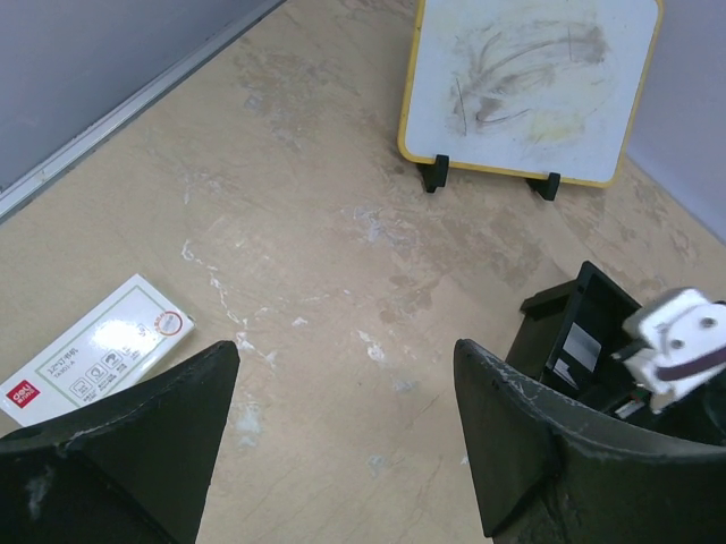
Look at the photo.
Compared with the jaws, the white printed box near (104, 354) is off to the left.
The remaining forward travel before the fingers are even with the white printed box is 7.5 cm.
